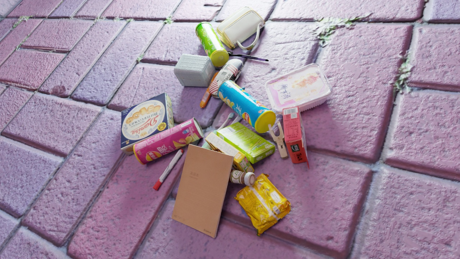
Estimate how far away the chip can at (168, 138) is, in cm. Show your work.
Edge pixels: (135, 156), (200, 127)
Physical size across the view ≈ 22.2 cm
Size in the image = √((200 - 135)² + (156 - 127)²) = 71 px
Focal length ≈ 330 px
Depth = focal length · physical size / size in the image = 330 · 22.2 / 71 = 103.2 cm
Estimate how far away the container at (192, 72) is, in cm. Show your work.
Edge pixels: (173, 71), (215, 71)
Physical size across the view ≈ 14.8 cm
Size in the image = 215 - 173 = 42 px
Depth = focal length · physical size / size in the image = 330 · 14.8 / 42 = 116.3 cm
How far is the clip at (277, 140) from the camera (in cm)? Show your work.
Edge pixels: (276, 122), (288, 156)
Physical size across the view ≈ 10.0 cm
Size in the image = √((288 - 276)² + (156 - 122)²) = 36 px
Depth = focal length · physical size / size in the image = 330 · 10.0 / 36 = 91.7 cm
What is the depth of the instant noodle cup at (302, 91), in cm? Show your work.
Edge pixels: (269, 102), (328, 79)
Physical size across the view ≈ 18.3 cm
Size in the image = √((328 - 269)² + (102 - 79)²) = 63 px
Depth = focal length · physical size / size in the image = 330 · 18.3 / 63 = 95.9 cm
